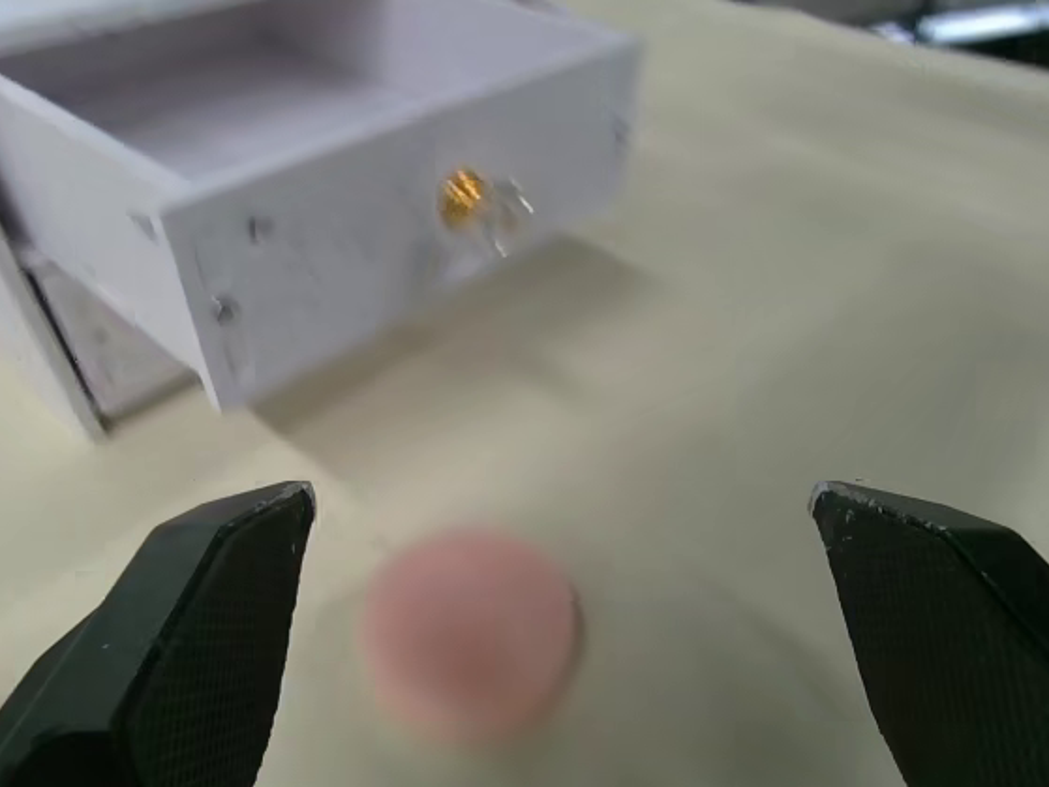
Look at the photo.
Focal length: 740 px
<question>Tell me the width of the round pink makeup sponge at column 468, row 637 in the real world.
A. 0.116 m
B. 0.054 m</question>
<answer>B.</answer>
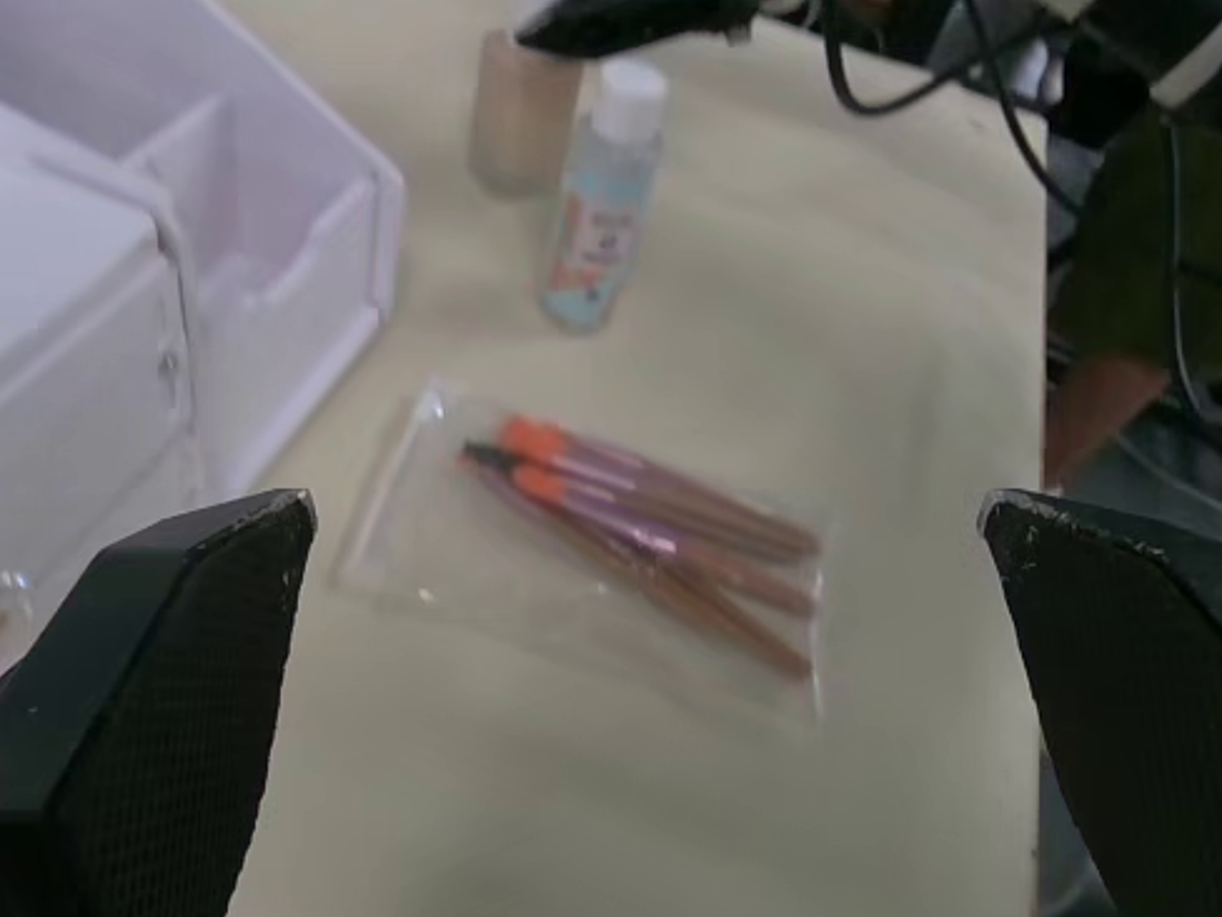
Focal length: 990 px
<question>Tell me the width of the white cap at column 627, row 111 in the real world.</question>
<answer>0.022 m.</answer>
